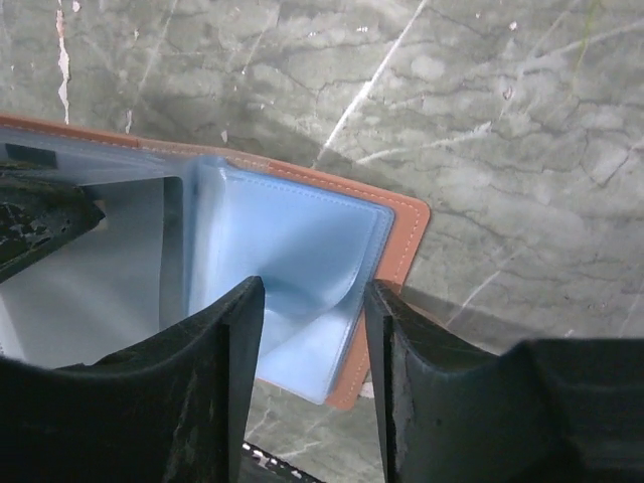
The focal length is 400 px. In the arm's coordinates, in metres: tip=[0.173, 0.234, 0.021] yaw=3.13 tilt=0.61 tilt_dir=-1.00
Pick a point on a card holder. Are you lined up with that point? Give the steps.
Card holder: pixel (312, 240)
Where the gripper would land if lowered vertically: (325, 278)
Error right in the picture ≈ -0.004 m
Error up in the picture ≈ 0.015 m
Picture right, in the arm's axes = (cos(yaw), sin(yaw)) = (cos(3.13), sin(3.13)) = (-1.000, 0.012)
Picture up, in the arm's axes = (-sin(yaw), cos(yaw)) = (-0.012, -1.000)
Move = error right × picture right + error up × picture up = -0.004 × (-1.000, 0.012) + 0.015 × (-0.012, -1.000) = (0.004, -0.015) m
Goal = tip + move = (0.173, 0.234) + (0.004, -0.015) = (0.177, 0.219) m
Length of the move = √(0.004² + (-0.015)²) = 0.016 m
Lined up (within 0.02 m)? 0.016 < 0.02, so yes
